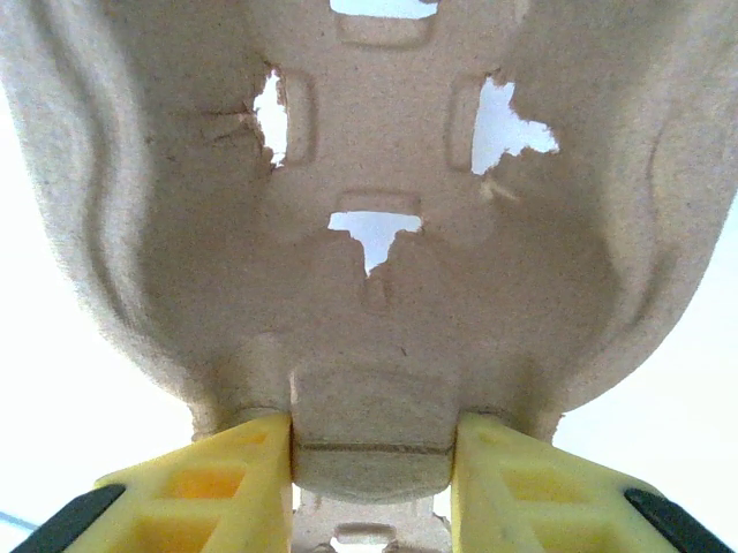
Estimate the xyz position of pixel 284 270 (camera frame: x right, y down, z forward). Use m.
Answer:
(-0.018, -0.001, 0.100)

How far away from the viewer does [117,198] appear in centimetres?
7.0

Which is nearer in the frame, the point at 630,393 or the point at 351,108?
the point at 351,108

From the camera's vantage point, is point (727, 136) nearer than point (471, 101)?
Yes

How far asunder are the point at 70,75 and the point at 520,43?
0.08 metres

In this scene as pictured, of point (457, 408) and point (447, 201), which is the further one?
point (447, 201)

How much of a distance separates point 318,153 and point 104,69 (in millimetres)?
48

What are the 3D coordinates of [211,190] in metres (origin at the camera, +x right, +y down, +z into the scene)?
(-0.029, -0.016, 0.085)

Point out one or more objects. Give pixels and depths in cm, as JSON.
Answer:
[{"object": "carrier", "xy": [369, 229], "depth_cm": 11.4}]

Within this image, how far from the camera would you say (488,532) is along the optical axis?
0.219 feet

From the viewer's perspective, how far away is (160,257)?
0.257ft

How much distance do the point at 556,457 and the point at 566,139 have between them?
0.183 feet

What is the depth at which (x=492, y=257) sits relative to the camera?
101 millimetres

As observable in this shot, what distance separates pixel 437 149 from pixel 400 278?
0.107 feet

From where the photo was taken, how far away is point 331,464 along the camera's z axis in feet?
0.28

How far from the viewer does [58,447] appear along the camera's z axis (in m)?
0.21

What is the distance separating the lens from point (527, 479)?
7.1 cm

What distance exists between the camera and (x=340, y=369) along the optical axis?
8.3 centimetres
